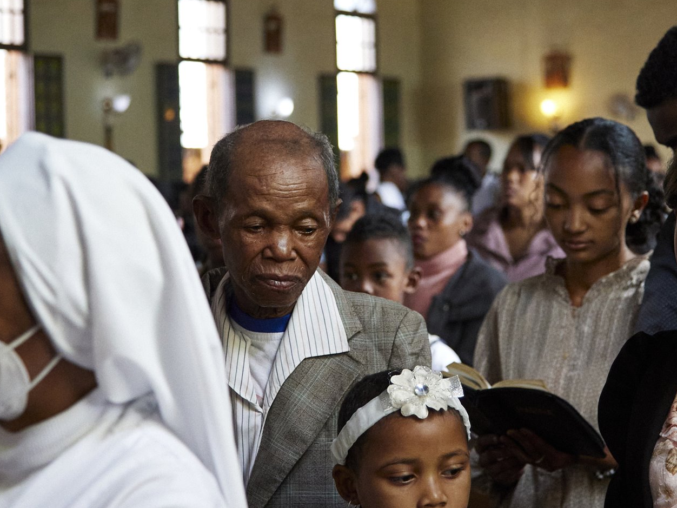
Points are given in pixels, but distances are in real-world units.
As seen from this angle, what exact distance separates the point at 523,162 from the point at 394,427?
504cm

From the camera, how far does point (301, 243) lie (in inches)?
94.4

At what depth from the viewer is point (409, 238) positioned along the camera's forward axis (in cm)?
454

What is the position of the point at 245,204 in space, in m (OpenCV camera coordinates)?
(-0.20, -0.11, 2.41)

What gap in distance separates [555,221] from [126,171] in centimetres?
195

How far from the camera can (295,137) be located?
97.9 inches

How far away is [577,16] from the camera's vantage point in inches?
718

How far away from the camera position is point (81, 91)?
1532 centimetres

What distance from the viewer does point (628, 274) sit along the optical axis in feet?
10.5

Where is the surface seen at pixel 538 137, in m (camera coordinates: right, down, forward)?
(1.43, -0.83, 7.79)

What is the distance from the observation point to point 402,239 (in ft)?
14.6

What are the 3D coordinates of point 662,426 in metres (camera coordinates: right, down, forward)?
(0.66, 0.35, 2.22)

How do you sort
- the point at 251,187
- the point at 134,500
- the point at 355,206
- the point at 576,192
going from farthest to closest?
the point at 355,206
the point at 576,192
the point at 251,187
the point at 134,500

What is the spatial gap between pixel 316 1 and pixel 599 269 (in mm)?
15652

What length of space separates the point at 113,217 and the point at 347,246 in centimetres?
293

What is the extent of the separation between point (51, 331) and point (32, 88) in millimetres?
13998

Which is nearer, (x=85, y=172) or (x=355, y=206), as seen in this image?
(x=85, y=172)

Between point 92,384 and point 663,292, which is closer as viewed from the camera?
point 92,384

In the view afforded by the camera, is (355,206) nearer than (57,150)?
No

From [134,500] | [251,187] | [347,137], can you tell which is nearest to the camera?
[134,500]

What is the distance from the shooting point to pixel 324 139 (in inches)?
103

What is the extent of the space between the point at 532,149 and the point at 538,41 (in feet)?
39.0

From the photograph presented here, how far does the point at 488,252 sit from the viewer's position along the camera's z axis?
6898 mm
